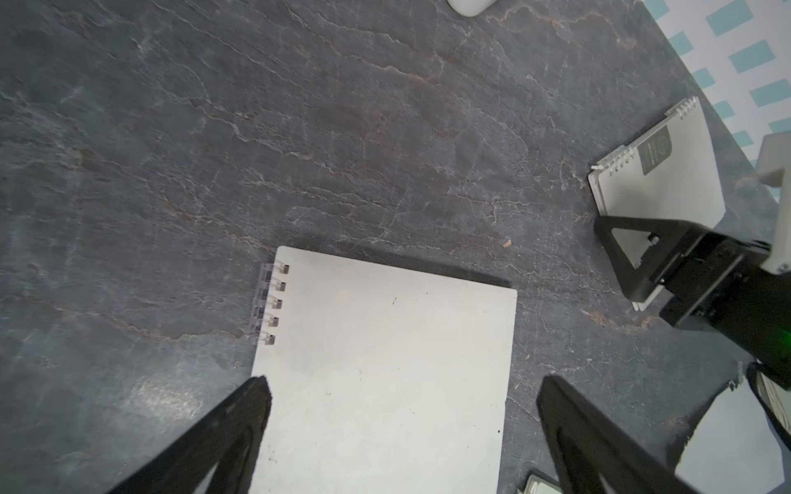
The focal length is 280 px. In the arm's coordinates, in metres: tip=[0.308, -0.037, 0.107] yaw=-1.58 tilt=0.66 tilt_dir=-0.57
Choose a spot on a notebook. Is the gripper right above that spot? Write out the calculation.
Notebook: pixel (383, 354)
Spot straight below the gripper: (347, 335)
Error right in the picture: about 0.024 m
Error up in the picture: about -0.014 m
Picture right, in the arm's axes = (cos(yaw), sin(yaw)) = (cos(-1.58), sin(-1.58)) = (-0.009, -1.000)
Picture up, in the arm's axes = (-sin(yaw), cos(yaw)) = (1.000, -0.009)
Move = error right * picture right + error up * picture up = 0.024 * (-0.009, -1.000) + (-0.014) * (1.000, -0.009) = (-0.014, -0.024) m
Target = tip + move = (0.308, -0.037) + (-0.014, -0.024) = (0.294, -0.061) m
Length of the move = sqrt((-0.014)^2 + (-0.024)^2) = 0.028 m
Lined up (within 0.02 m)? 0.028 >= 0.02, so no
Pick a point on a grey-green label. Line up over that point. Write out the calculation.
Grey-green label: pixel (655, 150)
Spot straight below the gripper: (347, 335)
Error right in the picture: about 0.343 m
Error up in the picture: about 0.159 m
Picture right, in the arm's axes = (cos(yaw), sin(yaw)) = (cos(-1.58), sin(-1.58)) = (-0.009, -1.000)
Picture up, in the arm's axes = (-sin(yaw), cos(yaw)) = (1.000, -0.009)
Move = error right * picture right + error up * picture up = 0.343 * (-0.009, -1.000) + 0.159 * (1.000, -0.009) = (0.156, -0.344) m
Target = tip + move = (0.308, -0.037) + (0.156, -0.344) = (0.464, -0.381) m
Length of the move = sqrt(0.156^2 + (-0.344)^2) = 0.378 m
Lined up already (within 0.02 m)? 0.378 >= 0.02, so no
